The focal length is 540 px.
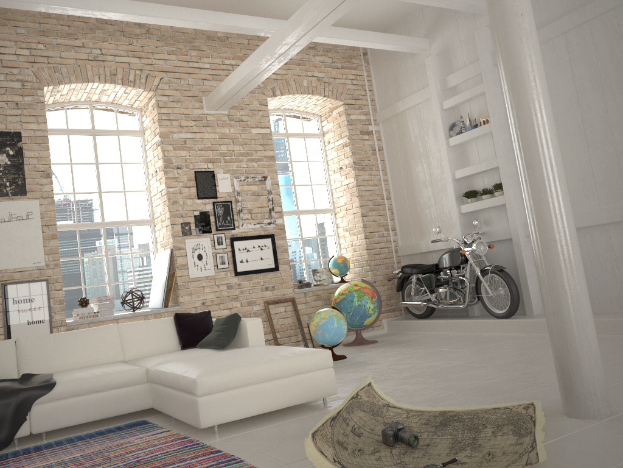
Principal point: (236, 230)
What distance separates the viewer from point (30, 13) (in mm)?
6743

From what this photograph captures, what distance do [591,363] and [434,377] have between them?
1.73 meters

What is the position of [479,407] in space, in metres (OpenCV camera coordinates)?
(1.56, 1.14, 3.49)

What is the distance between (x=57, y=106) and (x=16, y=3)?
6.64 ft

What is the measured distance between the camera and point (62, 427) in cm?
423

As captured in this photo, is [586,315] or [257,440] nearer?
[586,315]

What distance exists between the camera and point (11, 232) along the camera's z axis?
6233 millimetres

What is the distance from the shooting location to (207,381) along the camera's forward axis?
3.68 m

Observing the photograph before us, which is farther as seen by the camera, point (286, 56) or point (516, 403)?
point (286, 56)

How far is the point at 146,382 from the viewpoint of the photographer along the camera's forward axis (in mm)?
4603

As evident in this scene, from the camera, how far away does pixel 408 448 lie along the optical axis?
2.92 m

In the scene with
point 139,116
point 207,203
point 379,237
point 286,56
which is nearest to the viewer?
point 286,56

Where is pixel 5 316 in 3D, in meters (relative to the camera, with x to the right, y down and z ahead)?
(-2.59, 0.96, 6.09)

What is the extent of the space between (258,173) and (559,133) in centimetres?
380

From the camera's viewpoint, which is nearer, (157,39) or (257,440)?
(257,440)

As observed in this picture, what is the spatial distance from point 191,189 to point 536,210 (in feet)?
15.8

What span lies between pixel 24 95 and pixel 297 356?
4.69 m

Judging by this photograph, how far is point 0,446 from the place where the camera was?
157 inches

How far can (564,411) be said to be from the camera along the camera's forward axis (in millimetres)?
3146

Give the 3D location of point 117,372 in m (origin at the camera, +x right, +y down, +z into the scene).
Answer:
(-0.99, 1.17, 4.51)

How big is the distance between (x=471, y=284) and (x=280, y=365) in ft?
14.2

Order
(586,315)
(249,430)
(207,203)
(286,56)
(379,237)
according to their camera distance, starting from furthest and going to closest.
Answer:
(379,237)
(207,203)
(286,56)
(249,430)
(586,315)

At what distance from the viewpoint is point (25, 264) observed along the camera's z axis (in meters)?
6.25
